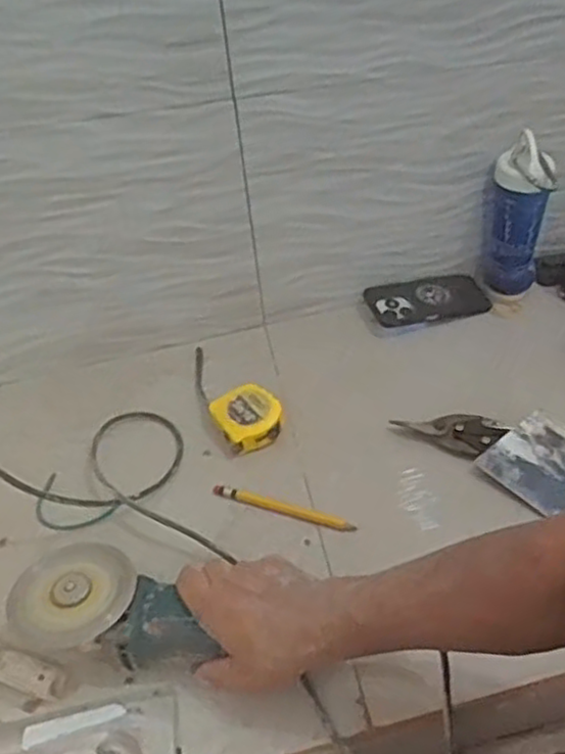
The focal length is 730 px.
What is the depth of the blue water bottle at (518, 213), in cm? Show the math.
Edge pixels: (530, 129), (502, 299)
Physical size ≈ 22.5 cm
Size in the image = √((530 - 502)² + (299 - 129)²) = 172 px
Distance = focal length · physical size / size in the image = 730 · 22.5 / 172 = 95.5 cm
